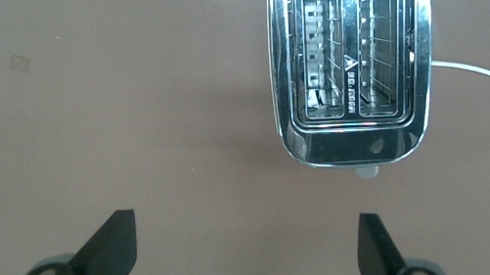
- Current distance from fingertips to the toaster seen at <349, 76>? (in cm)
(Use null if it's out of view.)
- 22.5 centimetres
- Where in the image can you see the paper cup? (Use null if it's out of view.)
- null
